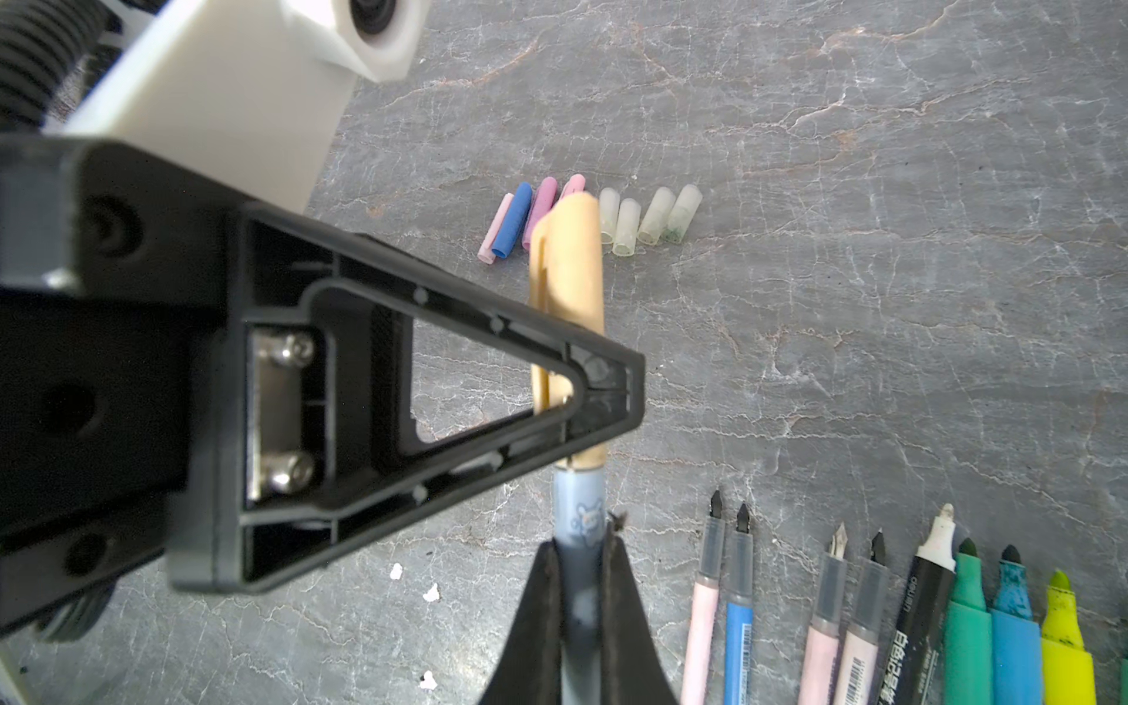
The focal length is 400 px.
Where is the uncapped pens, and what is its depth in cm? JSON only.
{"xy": [915, 610], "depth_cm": 17.3}
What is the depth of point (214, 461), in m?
0.073
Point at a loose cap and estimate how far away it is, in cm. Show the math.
Location: (626, 225)
Edge pixels: (622, 256), (632, 198)
Span in pixels = √((632 − 622)² + (256 − 198)²) = 59 px
Physical span ≈ 4.0 cm
Depth = focal length × physical span ÷ span in pixels = 400 × 4.0 ÷ 59 = 27.1 cm
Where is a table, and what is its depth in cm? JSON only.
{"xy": [855, 244], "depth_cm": 24.2}
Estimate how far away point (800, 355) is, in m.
0.230
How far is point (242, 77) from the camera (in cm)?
8.1
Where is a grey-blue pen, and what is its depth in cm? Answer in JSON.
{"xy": [579, 507], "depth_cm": 8.7}
